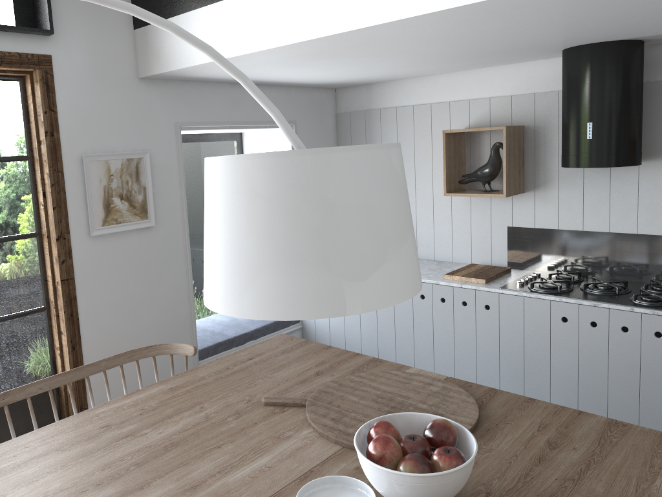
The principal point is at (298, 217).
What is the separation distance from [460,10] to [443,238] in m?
2.47

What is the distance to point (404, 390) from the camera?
2118 mm

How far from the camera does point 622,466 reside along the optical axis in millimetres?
1602

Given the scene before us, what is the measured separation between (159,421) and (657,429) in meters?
2.59

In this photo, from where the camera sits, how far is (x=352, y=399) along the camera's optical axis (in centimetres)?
207

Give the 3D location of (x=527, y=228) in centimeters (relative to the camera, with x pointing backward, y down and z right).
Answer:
(-389, 7, 156)

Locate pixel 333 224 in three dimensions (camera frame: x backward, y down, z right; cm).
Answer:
(-97, 1, 6)

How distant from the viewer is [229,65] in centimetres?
112

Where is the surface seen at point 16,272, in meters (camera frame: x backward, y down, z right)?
(-3.17, 0.30, -1.56)

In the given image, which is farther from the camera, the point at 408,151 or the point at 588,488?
the point at 408,151

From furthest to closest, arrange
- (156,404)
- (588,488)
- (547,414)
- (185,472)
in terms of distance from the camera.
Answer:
1. (156,404)
2. (547,414)
3. (185,472)
4. (588,488)

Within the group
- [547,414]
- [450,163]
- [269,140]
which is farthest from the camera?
[269,140]

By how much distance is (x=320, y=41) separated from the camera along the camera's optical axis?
8.52ft

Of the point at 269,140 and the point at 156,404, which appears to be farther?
the point at 269,140

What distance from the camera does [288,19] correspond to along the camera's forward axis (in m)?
2.60

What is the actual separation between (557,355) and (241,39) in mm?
2491

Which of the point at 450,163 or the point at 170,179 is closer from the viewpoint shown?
the point at 170,179

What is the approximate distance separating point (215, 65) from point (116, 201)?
101 centimetres

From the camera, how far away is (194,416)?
2046 mm

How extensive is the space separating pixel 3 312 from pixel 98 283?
516mm

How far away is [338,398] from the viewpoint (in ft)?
6.84

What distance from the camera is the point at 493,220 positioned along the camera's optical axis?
13.3 ft

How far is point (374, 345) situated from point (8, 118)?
9.27 ft
